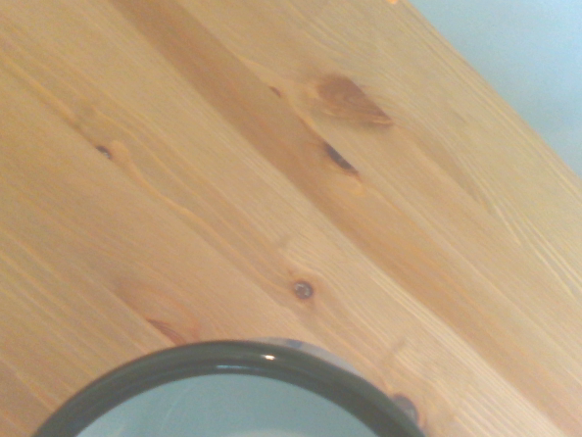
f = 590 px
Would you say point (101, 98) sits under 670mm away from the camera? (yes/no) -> Yes
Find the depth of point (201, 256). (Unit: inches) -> 10.9
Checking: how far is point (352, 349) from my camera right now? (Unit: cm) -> 30.1
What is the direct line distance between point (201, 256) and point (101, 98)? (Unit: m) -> 0.087
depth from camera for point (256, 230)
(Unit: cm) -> 29.5
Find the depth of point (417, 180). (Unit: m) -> 0.354
